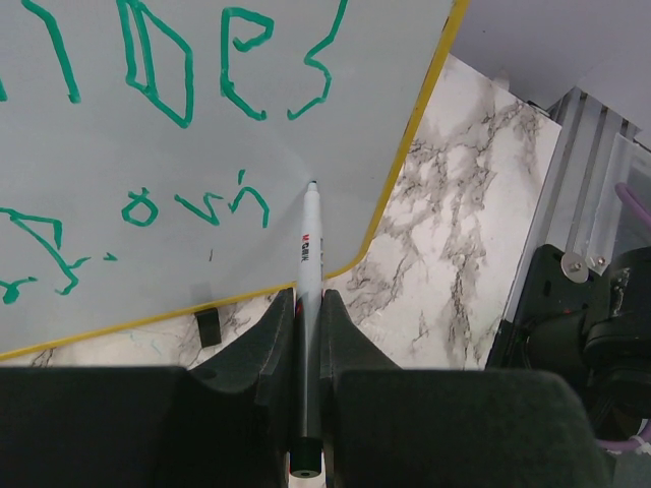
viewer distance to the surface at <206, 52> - 13 cm
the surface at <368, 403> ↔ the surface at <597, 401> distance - 29 cm
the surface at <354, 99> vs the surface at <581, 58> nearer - The surface at <354, 99>
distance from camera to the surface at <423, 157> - 37 cm
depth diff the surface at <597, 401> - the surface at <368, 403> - 22 cm
